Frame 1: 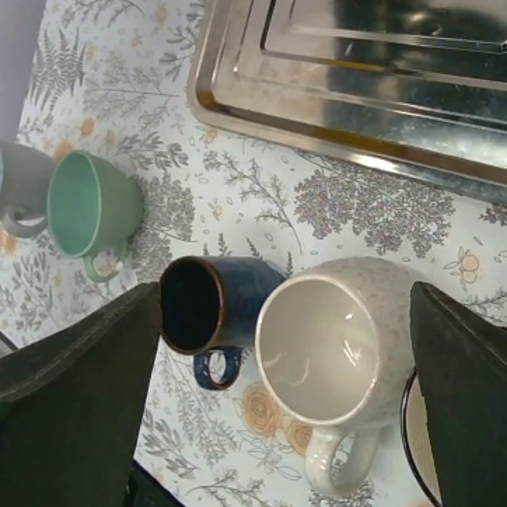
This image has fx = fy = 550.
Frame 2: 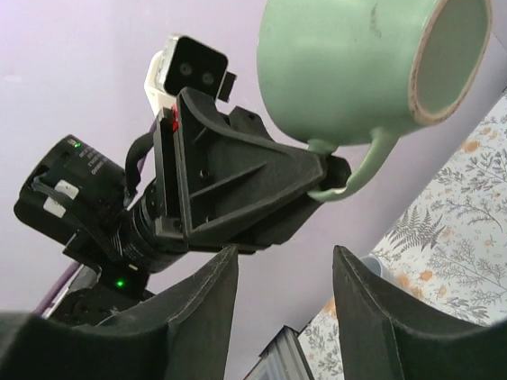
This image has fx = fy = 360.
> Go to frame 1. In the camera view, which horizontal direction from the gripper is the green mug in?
Left
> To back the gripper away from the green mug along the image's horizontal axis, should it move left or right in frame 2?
Left
